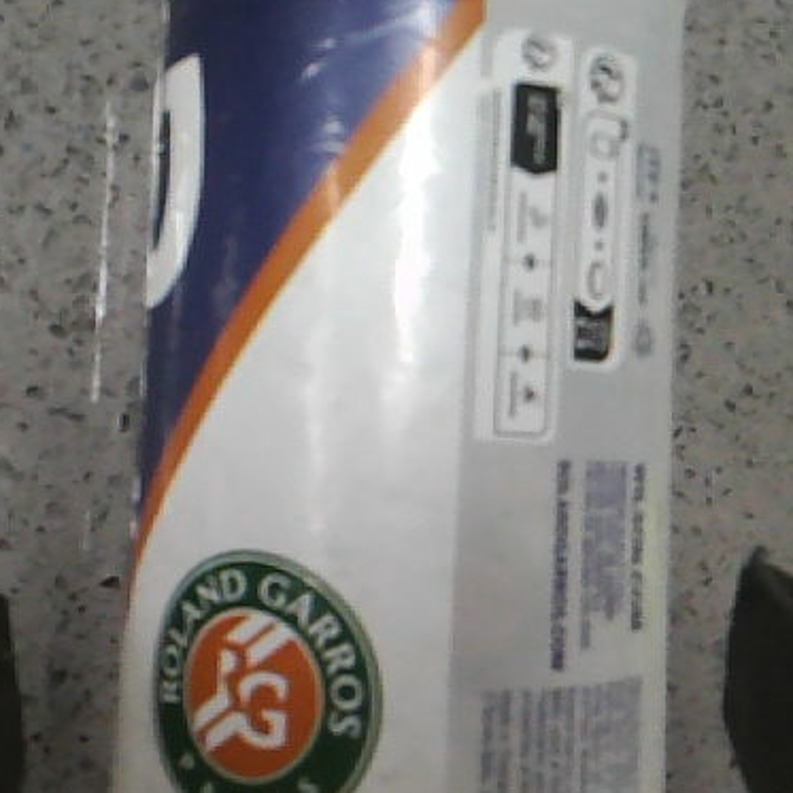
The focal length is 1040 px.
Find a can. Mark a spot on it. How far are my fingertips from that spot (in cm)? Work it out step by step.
Where the fingertips would meet: pixel (375, 656), depth ≈ 11.7 cm
Can: pixel (392, 660), depth ≈ 10.2 cm
Ahead = object depth − fingertip depth = 10.2 − 11.7 = -1.5 cm
Right of the fingertips ≈ 0.2 cm
Down from the fingertips ≈ -0.4 cm
Total distance = √(ahead² + right² + down²) = √((-1.5)² + 0.2² + (-0.4)²) = 1.6 cm
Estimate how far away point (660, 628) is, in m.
0.118
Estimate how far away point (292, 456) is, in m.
0.103
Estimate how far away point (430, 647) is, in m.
0.103
